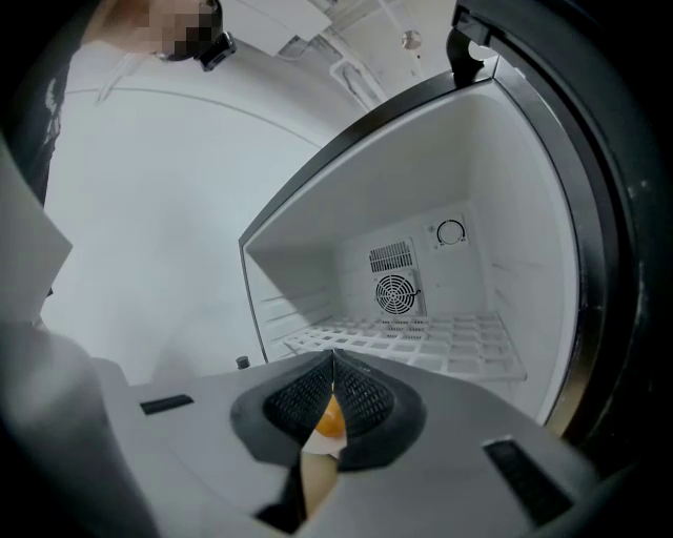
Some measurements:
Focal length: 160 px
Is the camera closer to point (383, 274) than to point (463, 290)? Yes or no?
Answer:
no
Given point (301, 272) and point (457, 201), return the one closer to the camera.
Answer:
point (457, 201)
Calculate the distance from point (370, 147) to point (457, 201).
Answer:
7.6 in
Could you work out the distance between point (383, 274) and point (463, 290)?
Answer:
5.7 in
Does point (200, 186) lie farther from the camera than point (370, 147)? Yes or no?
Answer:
yes
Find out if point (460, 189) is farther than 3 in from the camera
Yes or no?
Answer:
yes
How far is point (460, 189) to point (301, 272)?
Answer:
12.3 in
